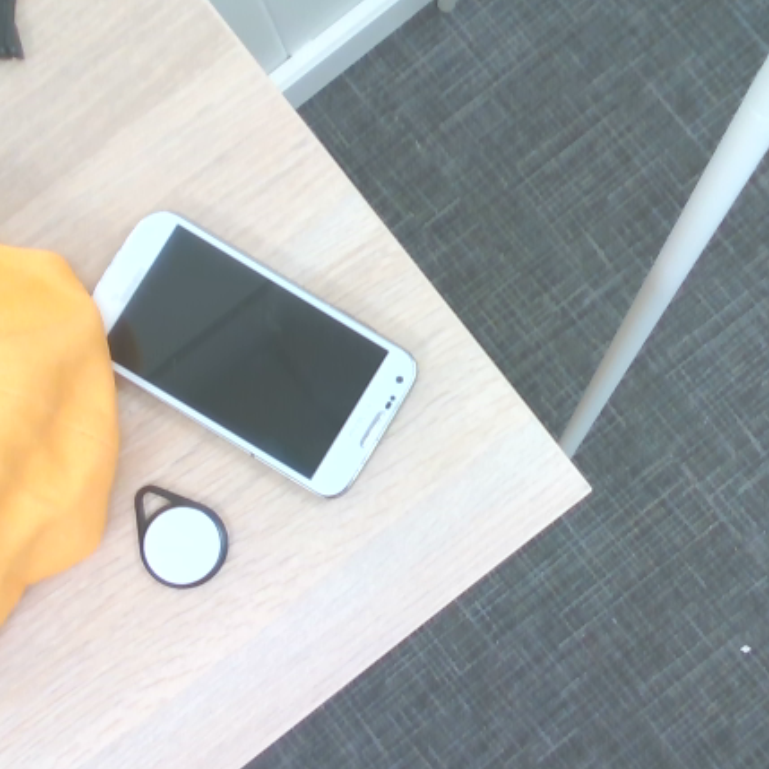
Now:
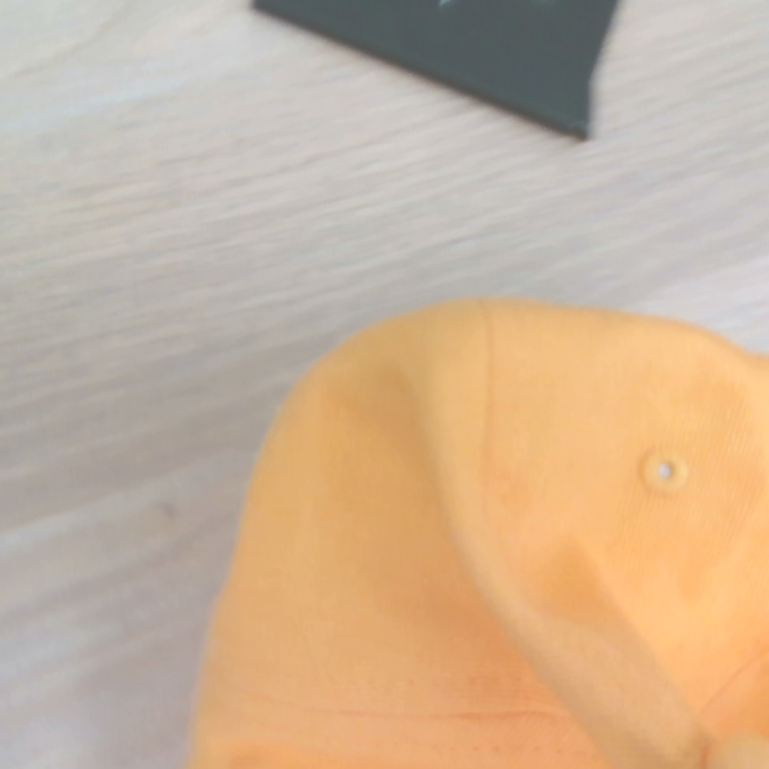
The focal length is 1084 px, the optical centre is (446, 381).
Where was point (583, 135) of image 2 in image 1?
[21, 55]
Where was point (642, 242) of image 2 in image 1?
[88, 112]
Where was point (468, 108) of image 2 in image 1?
out of view
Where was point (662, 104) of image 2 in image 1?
[71, 12]
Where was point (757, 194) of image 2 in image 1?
[160, 49]
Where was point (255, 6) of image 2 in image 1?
out of view
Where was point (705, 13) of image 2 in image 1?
out of view
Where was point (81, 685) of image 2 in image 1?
out of view
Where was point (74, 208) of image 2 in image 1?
out of view
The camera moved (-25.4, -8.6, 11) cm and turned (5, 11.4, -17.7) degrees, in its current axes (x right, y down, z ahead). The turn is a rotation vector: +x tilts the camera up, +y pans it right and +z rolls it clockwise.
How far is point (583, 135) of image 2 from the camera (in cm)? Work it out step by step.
Same point in image 1: (21, 55)
Lens distortion: small
Corrected for the turn = (21, 55) rotated by (-5, -11.4, 17.7) degrees = (-113, -25)
Disparity in x = -113 − 583 = -696 px
Pixels from centre = -113 − 446 = -559 px
Depth = (focal length × move right − pixels from centre × move ahead) ÷ disparity = (1084 × (-25.4) − (-559) × 11) ÷ (-696) = (-27533.6 − (-6149)) ÷ (-696) = -21384.6 ÷ (-696) = 30.7 cm
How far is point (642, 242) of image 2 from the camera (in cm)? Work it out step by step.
Same point in image 1: (88, 112)
Lens distortion: small
Corrected for the turn = (88, 112) rotated by (-5, -11.4, 17.7) degrees = (-62, 56)
Disparity in x = -62 − 642 = -704 px
Pixels from centre = -62 − 446 = -508 px
Depth = (focal length × move right − pixels from centre × move ahead) ÷ disparity = (1084 × (-25.4) − (-508) × 11) ÷ (-704) = (-27533.6 − (-5588)) ÷ (-704) = -21945.6 ÷ (-704) = 31.2 cm
